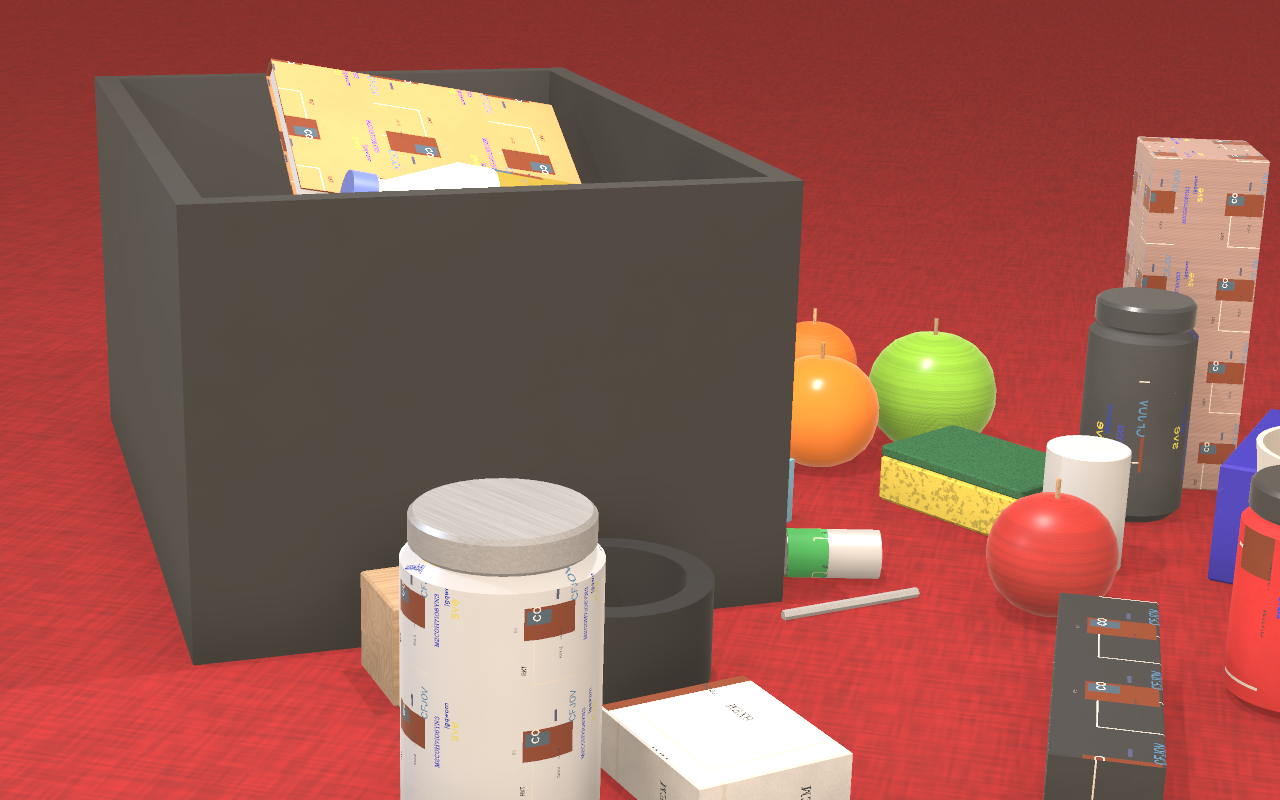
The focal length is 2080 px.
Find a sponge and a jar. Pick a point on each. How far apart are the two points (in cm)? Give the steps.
Sponge: pixel (959, 475), depth ≈ 118.0 cm
Jar: pixel (1143, 390), depth ≈ 117.5 cm
Difference across the image ≈ 11.4 cm
Depth difference = 118.0 − 117.5 = 0.5 cm
Straight-line distance = √(difference across the image² + depth difference²) = √(11.4² + 0.5²) = 11.4 cm
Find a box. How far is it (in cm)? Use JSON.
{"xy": [1206, 264], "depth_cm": 122.3}
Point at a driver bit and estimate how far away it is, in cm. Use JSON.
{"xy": [849, 603], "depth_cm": 106.4}
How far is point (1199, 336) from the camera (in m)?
1.235
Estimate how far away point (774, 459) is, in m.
1.048
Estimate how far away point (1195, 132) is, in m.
2.576
